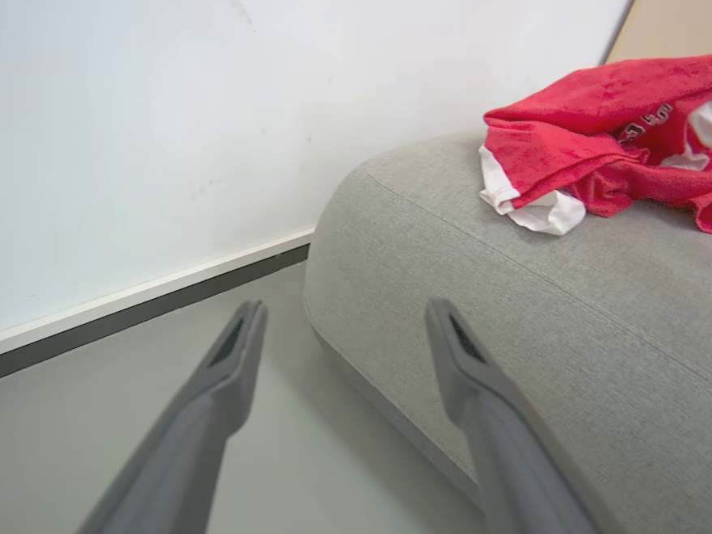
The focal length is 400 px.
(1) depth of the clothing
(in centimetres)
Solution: Approx. 38 cm
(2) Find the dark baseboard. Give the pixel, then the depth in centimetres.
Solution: x=63, y=336, 53 cm
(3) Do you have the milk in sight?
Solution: No
